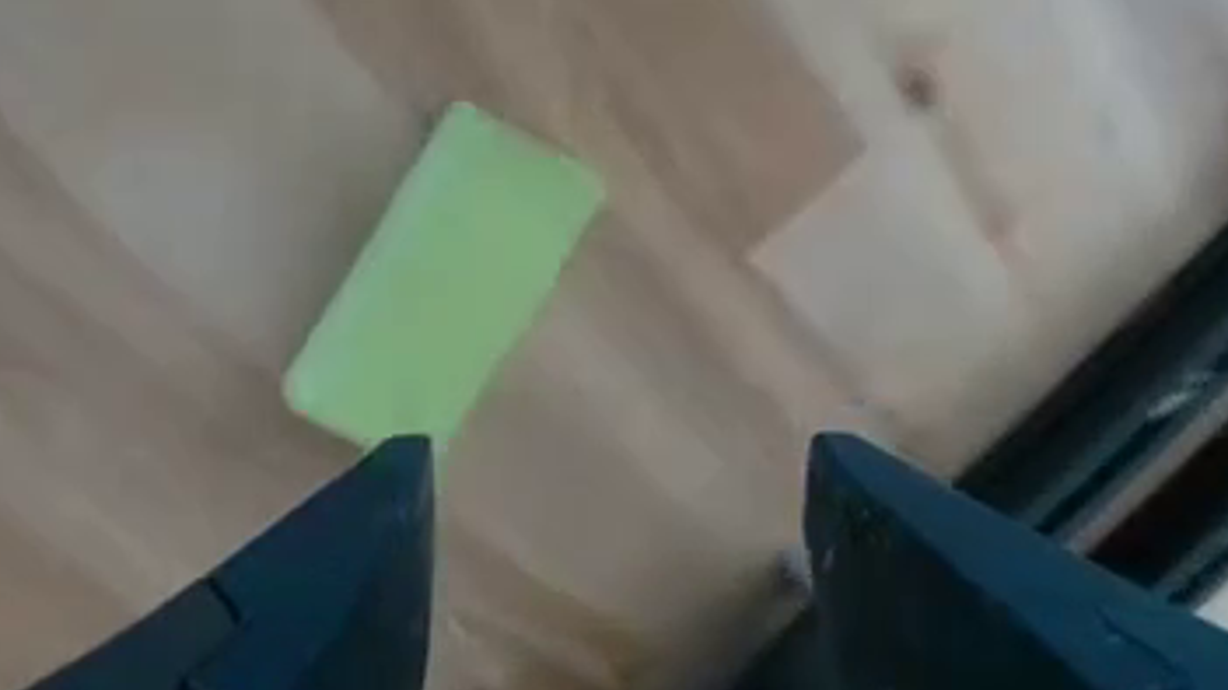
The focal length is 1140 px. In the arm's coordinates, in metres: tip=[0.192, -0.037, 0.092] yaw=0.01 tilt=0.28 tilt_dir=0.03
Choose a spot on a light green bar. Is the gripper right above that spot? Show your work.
Light green bar: at (446, 281)
Going straight down, the gripper lands at: (432, 208)
Error right in the picture ~ 0.002 m
Error up in the picture ~ -0.013 m
Picture right, in the arm's axes = (cos(yaw), sin(yaw)) = (cos(0.01), sin(0.01)) = (1.000, 0.010)
Picture up, in the arm's axes = (-sin(yaw), cos(yaw)) = (-0.010, 1.000)
Move = error right * picture right + error up * picture up = 0.002 * (1.000, 0.010) + (-0.013) * (-0.010, 1.000) = (0.002, -0.013) m
Goal = tip + move = (0.192, -0.037) + (0.002, -0.013) = (0.194, -0.050) m
Length of the move = sqrt(0.002**2 + (-0.013)**2) = 0.013 m
Lined up (within 0.02 m)? 0.013 < 0.02, so yes
